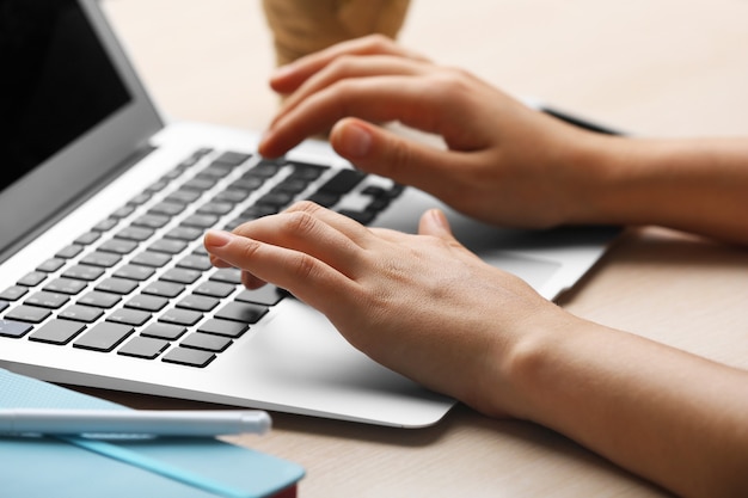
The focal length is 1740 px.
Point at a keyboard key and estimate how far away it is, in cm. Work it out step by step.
Location: (104, 337)
Edge pixels: (73, 345), (134, 329)
Apparent size = √((134 − 73)² + (345 − 329)²) = 63 px
True size ≈ 2.6 cm
Distance = focal length × true size ÷ apparent size = 1740 × 2.6 ÷ 63 = 71.8 cm
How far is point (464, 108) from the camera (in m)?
0.845
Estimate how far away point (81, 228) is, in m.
0.813
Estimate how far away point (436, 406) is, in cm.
69.2
